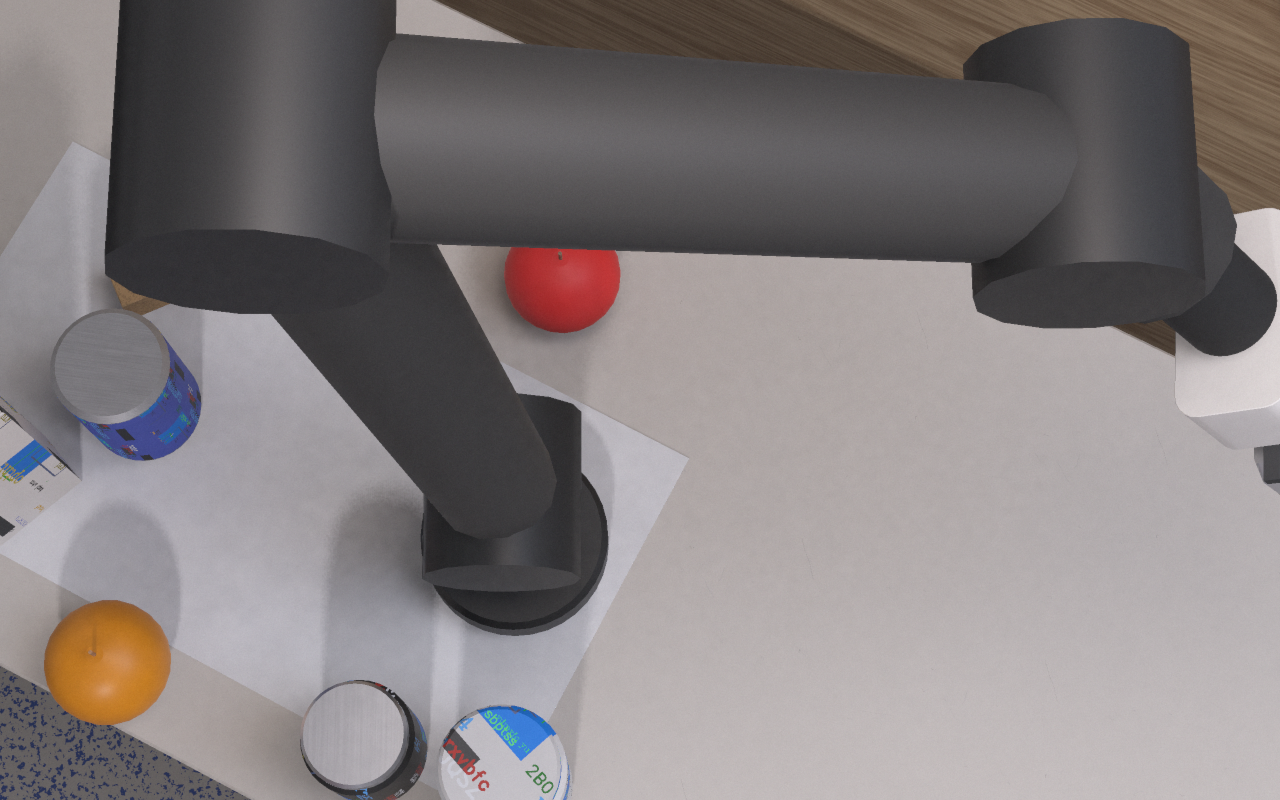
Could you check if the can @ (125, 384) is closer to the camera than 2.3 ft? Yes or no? no
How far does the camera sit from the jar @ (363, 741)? 4.3 ft
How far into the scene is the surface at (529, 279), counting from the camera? 4.7 ft
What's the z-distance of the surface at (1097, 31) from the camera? 2.8 ft
